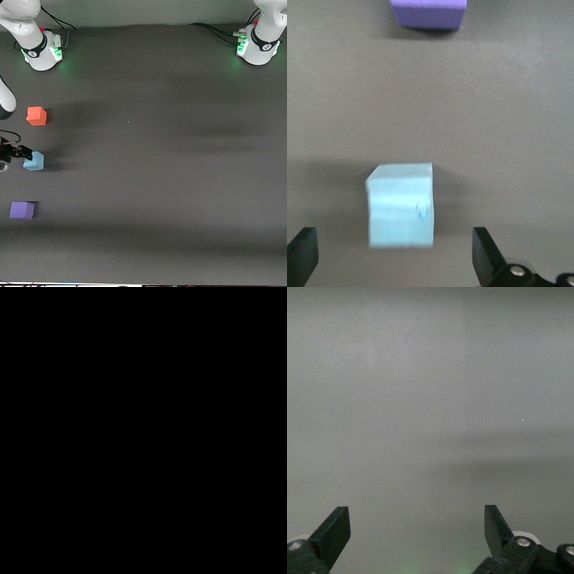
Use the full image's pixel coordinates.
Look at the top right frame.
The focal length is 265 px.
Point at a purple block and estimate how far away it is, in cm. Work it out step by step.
Pixel: (429, 1)
Opposite edges: (391, 4), (466, 4)
Apparent size = 466 − 391 = 75 px
True size ≈ 6.2 cm
Distance = focal length × true size ÷ apparent size = 265 × 6.2 ÷ 75 = 21.9 cm
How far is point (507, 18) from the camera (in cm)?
25.8
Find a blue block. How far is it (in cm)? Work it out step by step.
Pixel: (399, 204)
Opposite edges: (368, 207), (433, 204)
Apparent size = √((433 − 368)² + (207 − 204)²) = 65 px
True size ≈ 4.8 cm
Distance = focal length × true size ÷ apparent size = 265 × 4.8 ÷ 65 = 19.6 cm
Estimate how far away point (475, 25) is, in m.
0.26
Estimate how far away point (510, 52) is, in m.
0.26
